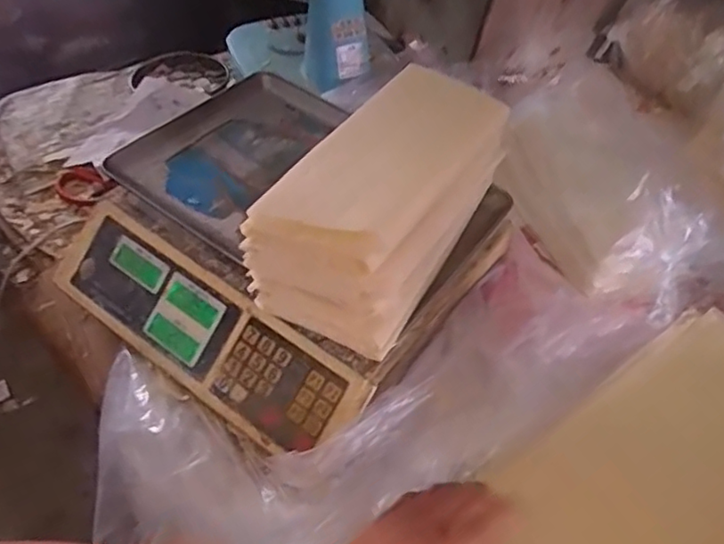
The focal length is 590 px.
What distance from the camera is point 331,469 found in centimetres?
46.2

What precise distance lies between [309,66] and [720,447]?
2.203 feet

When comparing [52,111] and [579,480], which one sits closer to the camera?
[579,480]

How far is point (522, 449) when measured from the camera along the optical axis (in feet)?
1.761

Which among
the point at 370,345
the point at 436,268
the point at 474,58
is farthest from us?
the point at 474,58

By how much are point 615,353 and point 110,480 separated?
18.64 inches

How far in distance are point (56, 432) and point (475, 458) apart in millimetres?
844

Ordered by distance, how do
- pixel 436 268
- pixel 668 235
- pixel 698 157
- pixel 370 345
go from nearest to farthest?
pixel 370 345
pixel 436 268
pixel 668 235
pixel 698 157

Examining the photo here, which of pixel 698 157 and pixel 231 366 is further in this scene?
pixel 698 157

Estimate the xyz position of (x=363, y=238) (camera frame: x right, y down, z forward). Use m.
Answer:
(0.002, -0.022, 0.395)

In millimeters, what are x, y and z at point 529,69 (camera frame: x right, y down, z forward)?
(255, -309, 889)

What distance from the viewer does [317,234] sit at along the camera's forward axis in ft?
1.328

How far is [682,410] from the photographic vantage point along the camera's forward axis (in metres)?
0.582

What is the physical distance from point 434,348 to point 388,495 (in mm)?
132

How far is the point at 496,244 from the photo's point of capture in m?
0.587

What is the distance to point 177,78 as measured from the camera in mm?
884

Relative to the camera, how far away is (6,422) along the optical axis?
3.409ft

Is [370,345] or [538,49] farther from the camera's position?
[538,49]

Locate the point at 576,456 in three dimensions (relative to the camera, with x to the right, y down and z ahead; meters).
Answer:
(0.221, 0.190, 0.599)

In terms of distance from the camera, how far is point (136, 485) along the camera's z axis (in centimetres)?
46.3

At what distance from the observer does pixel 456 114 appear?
1.620ft

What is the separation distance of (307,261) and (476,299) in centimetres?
23.8

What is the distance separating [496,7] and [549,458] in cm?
58.5
